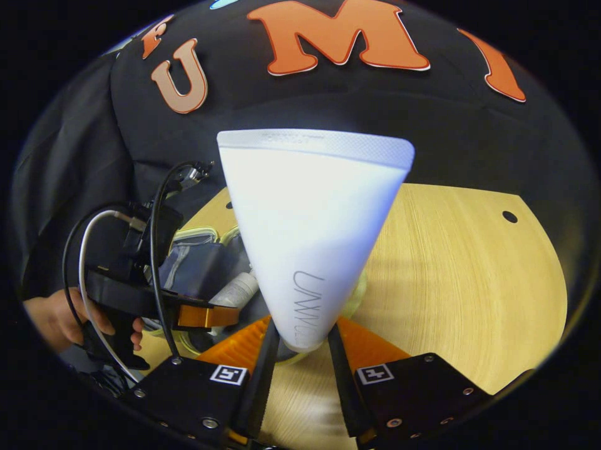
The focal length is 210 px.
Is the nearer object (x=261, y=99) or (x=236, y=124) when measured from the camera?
(x=261, y=99)

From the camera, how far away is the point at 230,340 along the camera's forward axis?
9.8 cm

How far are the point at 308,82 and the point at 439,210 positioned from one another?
0.470m

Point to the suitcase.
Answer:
[192, 256]

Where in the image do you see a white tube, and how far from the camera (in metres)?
[310,219], 0.055 metres

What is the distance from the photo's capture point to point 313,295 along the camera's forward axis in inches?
2.97

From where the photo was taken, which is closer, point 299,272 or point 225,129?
point 299,272

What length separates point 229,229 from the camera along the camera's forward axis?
52.5 centimetres

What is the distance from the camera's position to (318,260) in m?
0.064

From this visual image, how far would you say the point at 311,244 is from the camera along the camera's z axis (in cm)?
6.0

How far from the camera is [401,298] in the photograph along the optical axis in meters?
0.278

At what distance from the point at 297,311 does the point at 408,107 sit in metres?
0.493

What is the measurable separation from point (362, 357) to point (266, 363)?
0.050 meters

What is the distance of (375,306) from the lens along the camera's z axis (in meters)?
0.277

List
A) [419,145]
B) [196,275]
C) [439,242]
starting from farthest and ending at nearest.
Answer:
[419,145]
[439,242]
[196,275]

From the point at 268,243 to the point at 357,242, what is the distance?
0.094 ft

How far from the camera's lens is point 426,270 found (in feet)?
1.005

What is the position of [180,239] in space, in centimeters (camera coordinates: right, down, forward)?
(-29.9, 3.9, 43.5)

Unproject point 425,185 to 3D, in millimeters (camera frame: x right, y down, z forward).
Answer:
(374, -139, 508)
